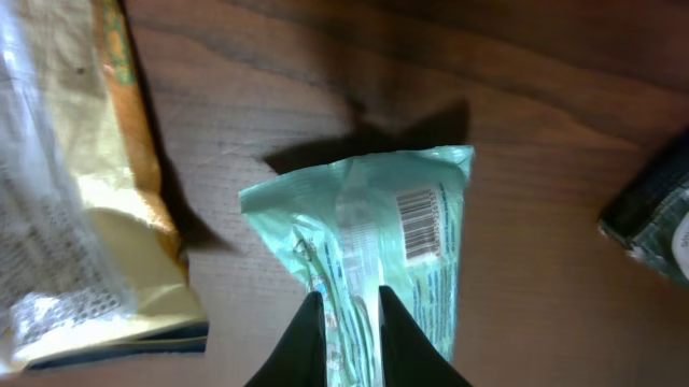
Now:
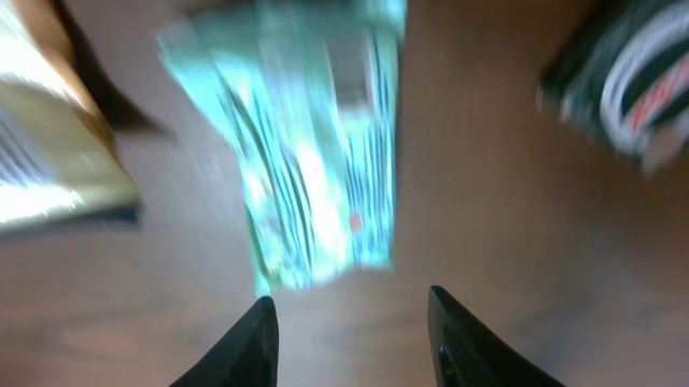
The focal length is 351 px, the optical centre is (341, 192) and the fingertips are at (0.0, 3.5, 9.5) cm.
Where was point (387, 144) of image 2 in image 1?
[453, 280]
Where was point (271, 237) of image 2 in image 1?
[334, 370]
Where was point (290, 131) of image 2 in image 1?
[359, 278]
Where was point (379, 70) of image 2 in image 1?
[447, 220]
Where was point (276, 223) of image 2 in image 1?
[340, 357]
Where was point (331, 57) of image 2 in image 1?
[402, 215]
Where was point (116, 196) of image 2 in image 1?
[188, 320]
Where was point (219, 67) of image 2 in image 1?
[294, 220]
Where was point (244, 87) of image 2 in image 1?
[317, 237]
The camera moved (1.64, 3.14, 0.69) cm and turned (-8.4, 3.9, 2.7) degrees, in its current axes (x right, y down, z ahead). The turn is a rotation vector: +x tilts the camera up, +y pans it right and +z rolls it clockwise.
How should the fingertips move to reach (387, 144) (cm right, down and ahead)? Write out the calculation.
In image 1: (453, 280)
Lens distortion: small
Without the rotation = (453, 280) rotated by (8.4, -3.9, -2.7) degrees = (427, 221)
Shift in y = 221 - 144 = 77 px
Pixels from centre = 221 - 192 = 29 px
Depth = (focal length * move down - pixels from centre * move ahead) / shift = (351 * 3.14 - 29 * 0.69) / 77 = (1102.14 - 20.01) / 77 = 1082.13 / 77 = 14.1 cm
Right of the camera = (x - centre x) * depth / focal length = (387 - 341) * 14.1 / 351 = 1.8 cm
Down from the camera = (y - centre y) * depth / focal length = (144 - 192) * 14.1 / 351 = -1.9 cm
Offset = (right, down, depth) - fingertips = (1.8, -1.9, 14.1) - (0.0, 3.5, 9.5) = (1.8, -5.4, 4.6) cm
Would closing now pinch that exact spot? no
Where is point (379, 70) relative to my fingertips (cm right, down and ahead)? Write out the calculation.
In image 1: (447, 220)
Lens distortion: small
Without the rotation = (447, 220) rotated by (8.4, -3.9, -2.7) degrees = (421, 164)
Shift in y = 164 - 70 = 94 px
Pixels from centre = 164 - 192 = -28 px
Depth = (focal length * move down - pixels from centre * move ahead) / shift = (351 * 3.14 - (-28) * 0.69) / 94 = (1102.14 - (-19.32)) / 94 = 1121.46 / 94 = 11.9 cm
Right of the camera = (x - centre x) * depth / focal length = (379 - 341) * 11.9 / 351 = 1.3 cm
Down from the camera = (y - centre y) * depth / focal length = (70 - 192) * 11.9 / 351 = -4.1 cm
Offset = (right, down, depth) - fingertips = (1.3, -4.1, 11.9) - (0.0, 3.5, 9.5) = (1.3, -7.6, 2.4) cm
Would closing now pinch that exact spot? no
